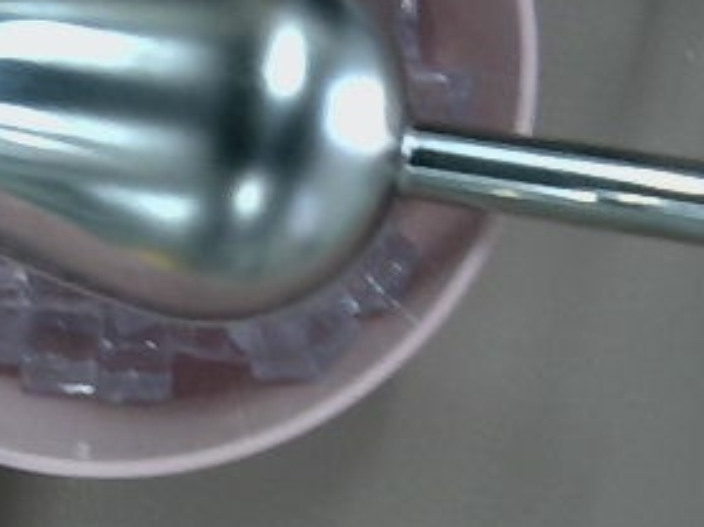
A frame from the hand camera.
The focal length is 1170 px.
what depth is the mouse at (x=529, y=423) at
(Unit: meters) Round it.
The camera can't see the mouse from here.
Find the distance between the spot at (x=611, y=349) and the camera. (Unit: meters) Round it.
0.39 metres
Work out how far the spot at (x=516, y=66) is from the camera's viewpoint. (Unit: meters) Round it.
0.29 metres
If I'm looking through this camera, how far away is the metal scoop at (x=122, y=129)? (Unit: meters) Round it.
0.26 metres
